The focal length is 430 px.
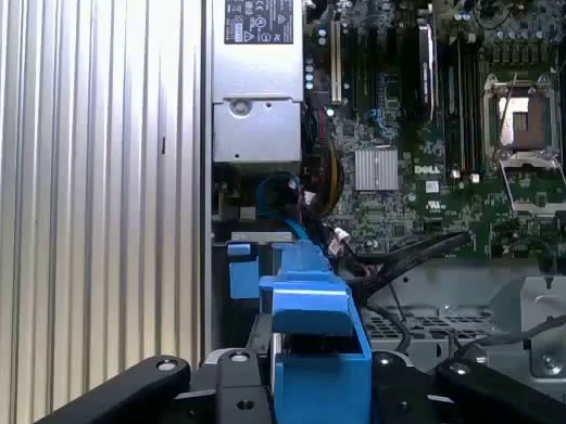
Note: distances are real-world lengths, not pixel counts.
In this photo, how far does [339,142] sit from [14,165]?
359 millimetres

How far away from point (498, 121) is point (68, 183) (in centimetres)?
46.7

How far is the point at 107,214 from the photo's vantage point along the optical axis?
0.47 meters

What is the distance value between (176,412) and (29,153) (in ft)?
1.50

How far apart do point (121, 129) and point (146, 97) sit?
46 mm

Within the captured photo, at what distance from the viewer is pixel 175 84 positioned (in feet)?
1.55

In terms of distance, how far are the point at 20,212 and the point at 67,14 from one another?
23.1 cm

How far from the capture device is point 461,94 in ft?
1.43

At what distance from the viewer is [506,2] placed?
17.76 inches

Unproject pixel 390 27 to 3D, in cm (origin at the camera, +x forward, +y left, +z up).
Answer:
(45.2, -11.4, 19.6)

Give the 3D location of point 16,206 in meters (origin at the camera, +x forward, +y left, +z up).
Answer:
(0.465, 0.297, 0.006)

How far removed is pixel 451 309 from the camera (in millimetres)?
465

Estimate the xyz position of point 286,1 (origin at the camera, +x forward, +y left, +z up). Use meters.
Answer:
(0.306, -0.002, 0.153)

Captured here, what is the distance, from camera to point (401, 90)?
0.45 m

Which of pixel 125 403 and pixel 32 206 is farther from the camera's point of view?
pixel 32 206

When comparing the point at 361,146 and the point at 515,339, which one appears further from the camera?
the point at 361,146

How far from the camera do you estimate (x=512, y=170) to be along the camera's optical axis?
0.45 meters

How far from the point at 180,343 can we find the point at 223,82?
29.2 centimetres

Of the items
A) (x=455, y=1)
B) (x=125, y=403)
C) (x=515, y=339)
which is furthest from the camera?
(x=455, y=1)

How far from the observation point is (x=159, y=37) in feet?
1.55

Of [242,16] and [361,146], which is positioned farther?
[361,146]

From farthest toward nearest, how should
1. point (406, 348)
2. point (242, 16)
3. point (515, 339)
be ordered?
point (406, 348) → point (515, 339) → point (242, 16)

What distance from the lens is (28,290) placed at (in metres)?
0.46
